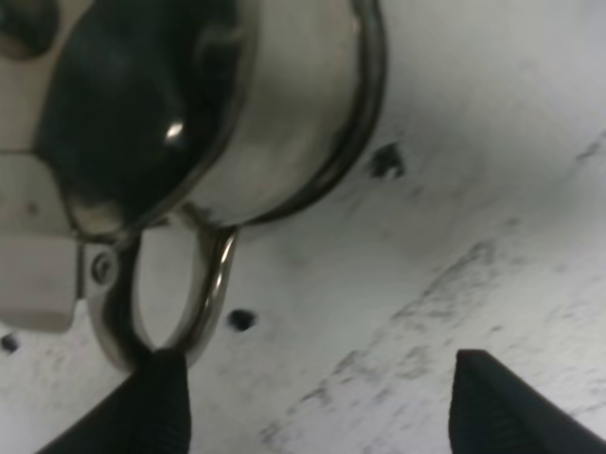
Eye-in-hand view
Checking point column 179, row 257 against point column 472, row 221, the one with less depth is point column 472, row 221.
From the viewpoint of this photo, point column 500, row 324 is 16.6 cm away.
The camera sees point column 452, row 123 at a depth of 15.9 cm.
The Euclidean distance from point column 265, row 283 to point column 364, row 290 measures 3.1 cm.
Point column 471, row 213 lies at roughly 16.3 cm from the camera.
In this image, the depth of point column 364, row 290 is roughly 17.5 cm.
